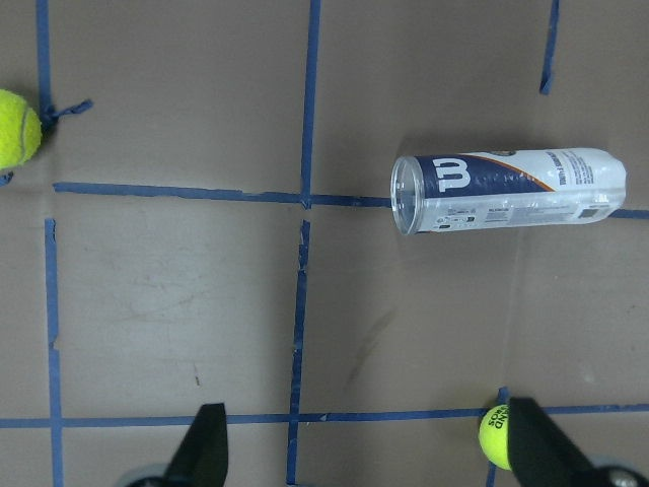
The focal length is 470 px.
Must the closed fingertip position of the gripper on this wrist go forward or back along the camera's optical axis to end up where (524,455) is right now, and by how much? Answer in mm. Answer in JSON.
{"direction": "back", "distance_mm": 27}

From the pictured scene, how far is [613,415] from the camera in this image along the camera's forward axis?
57.4 centimetres

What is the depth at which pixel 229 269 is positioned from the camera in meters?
0.474

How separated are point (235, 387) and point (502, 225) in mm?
317

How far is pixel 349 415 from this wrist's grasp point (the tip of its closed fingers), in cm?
38.5

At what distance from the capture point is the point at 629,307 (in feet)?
1.803

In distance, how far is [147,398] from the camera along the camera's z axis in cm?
48.5

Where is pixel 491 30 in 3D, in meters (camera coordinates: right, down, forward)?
(0.163, -0.212, 0.470)

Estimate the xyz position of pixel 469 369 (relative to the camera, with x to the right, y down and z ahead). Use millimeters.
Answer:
(159, 144, 533)

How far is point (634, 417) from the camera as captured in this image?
579 millimetres

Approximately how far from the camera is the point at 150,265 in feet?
1.515

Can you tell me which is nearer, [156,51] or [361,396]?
[156,51]

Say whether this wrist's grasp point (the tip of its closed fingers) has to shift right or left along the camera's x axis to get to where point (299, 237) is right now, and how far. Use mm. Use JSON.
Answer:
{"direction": "left", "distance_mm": 42}

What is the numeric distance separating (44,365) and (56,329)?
4.0cm

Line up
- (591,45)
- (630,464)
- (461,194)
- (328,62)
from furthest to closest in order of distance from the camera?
(630,464)
(591,45)
(328,62)
(461,194)

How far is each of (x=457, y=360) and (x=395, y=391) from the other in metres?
0.078

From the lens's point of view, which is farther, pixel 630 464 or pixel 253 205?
pixel 630 464

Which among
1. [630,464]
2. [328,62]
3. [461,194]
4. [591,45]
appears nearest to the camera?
[461,194]

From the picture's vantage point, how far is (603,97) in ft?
1.639

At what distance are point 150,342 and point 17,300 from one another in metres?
0.129

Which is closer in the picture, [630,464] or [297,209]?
[297,209]

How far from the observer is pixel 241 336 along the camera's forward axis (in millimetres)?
488

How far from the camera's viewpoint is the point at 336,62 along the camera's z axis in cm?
45.4

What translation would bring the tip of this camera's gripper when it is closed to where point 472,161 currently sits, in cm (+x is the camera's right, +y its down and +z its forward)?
(11.8, -13.2, 26.7)

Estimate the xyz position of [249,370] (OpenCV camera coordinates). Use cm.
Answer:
(-8.3, 13.5, 49.5)

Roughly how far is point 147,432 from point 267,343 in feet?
0.513

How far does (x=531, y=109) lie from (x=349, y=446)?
0.417m
